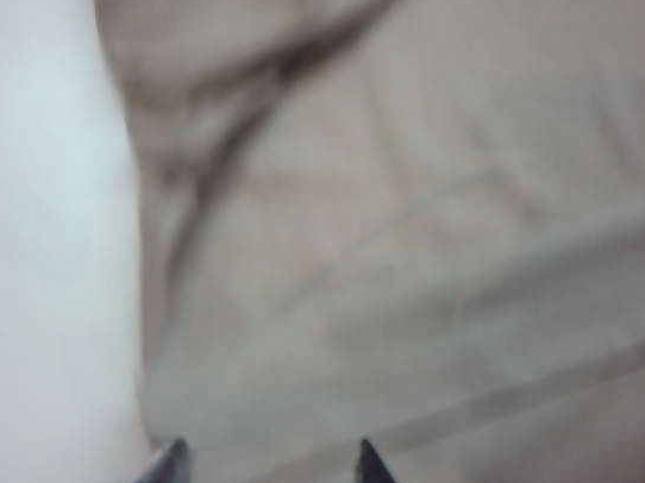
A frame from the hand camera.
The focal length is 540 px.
If I'm looking through this camera, how far away is the T-shirt near <432, 194>?
207 millimeters
Is the separation between the point at <116, 196> and the camera under 500 millimeters? Return a boolean.
True
For the log: distance between the T-shirt near <432, 194> and the point at <116, 196>?
115 millimeters
At what distance from the camera does the point at <503, 415> appear?
195 millimeters
How far from the camera would you say the point at <536, 73> is?
225 millimeters
Q: distance between the point at <503, 415> and the point at <536, 73>?
138 millimeters
